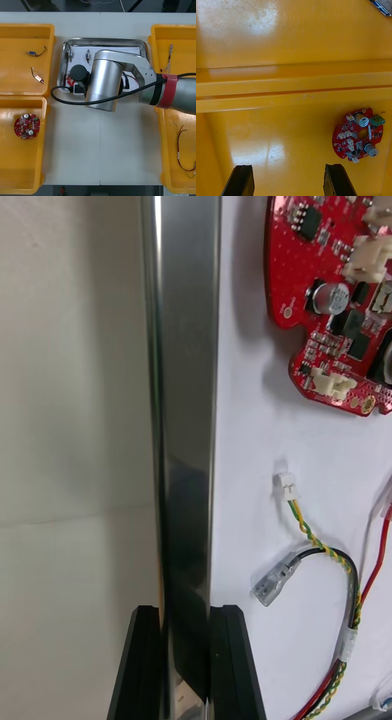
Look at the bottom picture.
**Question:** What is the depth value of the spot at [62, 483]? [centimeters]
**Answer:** 11.1 cm

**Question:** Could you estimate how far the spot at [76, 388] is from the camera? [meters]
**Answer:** 0.099 m

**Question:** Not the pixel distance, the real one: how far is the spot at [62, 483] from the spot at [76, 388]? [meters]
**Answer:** 0.034 m

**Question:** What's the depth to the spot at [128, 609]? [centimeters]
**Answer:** 14.2 cm

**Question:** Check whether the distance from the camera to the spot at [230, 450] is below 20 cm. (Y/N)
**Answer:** Y

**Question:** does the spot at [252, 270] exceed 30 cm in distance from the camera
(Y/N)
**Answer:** N

